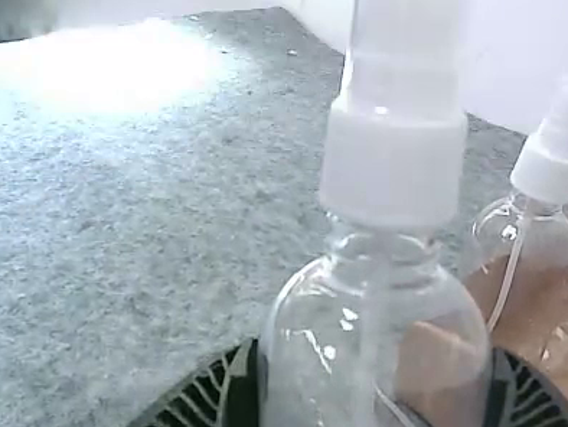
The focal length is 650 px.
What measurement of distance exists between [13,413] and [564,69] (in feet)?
1.561

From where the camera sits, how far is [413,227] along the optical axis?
9.9 centimetres

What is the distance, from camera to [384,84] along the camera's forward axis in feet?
0.308

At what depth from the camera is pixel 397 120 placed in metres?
0.092

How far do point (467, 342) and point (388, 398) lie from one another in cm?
1.7

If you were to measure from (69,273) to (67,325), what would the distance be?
0.033 m

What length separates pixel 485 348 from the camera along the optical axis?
11.3cm

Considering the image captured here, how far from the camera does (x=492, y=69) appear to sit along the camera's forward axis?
1.925ft

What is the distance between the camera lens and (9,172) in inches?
15.06

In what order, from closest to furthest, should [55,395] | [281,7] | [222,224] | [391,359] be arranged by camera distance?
1. [391,359]
2. [55,395]
3. [222,224]
4. [281,7]

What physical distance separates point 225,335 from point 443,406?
0.181m

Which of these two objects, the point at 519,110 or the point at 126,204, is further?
the point at 519,110

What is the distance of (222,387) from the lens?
0.113 metres

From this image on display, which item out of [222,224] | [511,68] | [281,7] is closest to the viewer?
[222,224]

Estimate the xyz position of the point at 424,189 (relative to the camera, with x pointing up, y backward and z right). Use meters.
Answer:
(0.004, -0.096, 0.021)

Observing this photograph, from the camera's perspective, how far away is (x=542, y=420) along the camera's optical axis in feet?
0.323

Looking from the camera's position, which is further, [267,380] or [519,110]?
[519,110]

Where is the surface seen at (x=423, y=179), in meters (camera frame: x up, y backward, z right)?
(0.005, -0.096, 0.021)

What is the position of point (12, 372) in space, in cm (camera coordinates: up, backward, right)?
(-6.2, -26.4, -10.4)

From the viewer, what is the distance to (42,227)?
1.103ft

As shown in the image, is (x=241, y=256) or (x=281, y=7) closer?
(x=241, y=256)

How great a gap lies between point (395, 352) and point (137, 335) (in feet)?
0.633

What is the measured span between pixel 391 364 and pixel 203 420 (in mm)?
31
